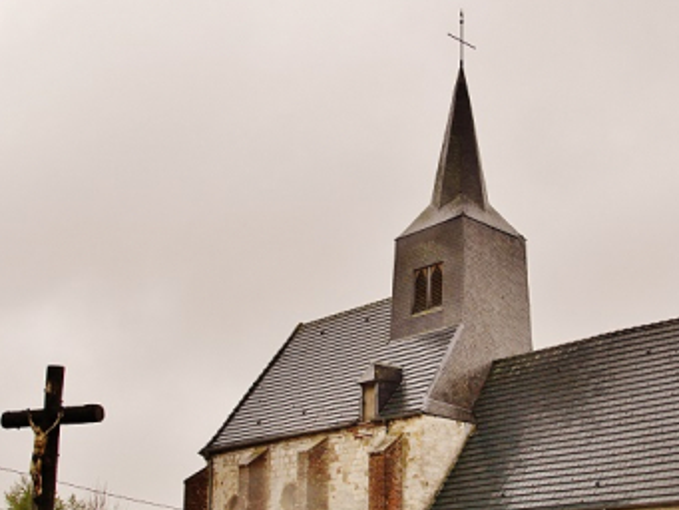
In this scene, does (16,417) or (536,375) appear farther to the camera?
(536,375)

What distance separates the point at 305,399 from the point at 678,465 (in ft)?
49.9

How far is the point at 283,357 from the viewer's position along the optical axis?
40087 millimetres

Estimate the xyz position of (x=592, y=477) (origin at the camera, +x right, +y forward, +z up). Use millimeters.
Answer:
(6174, 24867, -5429)

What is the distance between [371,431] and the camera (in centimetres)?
3082

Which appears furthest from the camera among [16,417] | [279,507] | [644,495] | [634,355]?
[279,507]

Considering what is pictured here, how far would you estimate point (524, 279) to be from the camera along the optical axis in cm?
3482

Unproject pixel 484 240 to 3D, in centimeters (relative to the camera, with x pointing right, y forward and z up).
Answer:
(476, 3364, 48)

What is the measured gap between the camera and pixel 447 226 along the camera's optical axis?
33.6 metres

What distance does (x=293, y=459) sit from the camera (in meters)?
33.8

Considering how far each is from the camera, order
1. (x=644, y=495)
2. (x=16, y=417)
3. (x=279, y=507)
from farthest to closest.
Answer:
(x=279, y=507) > (x=644, y=495) > (x=16, y=417)

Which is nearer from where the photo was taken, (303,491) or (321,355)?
(303,491)

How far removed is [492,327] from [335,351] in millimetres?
6652

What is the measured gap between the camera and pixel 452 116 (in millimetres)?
37181

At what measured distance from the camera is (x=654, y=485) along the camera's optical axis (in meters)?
23.1

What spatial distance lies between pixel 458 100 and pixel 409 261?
6.77 m

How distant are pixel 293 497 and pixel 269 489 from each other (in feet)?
3.79

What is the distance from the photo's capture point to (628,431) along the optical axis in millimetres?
25441

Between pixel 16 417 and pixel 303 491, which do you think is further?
pixel 303 491

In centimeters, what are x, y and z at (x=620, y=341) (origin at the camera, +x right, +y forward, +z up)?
(802, 2907, -248)

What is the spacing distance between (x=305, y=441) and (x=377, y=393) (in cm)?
369

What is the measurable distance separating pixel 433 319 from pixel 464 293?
1414 mm

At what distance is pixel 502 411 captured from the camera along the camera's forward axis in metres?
30.2
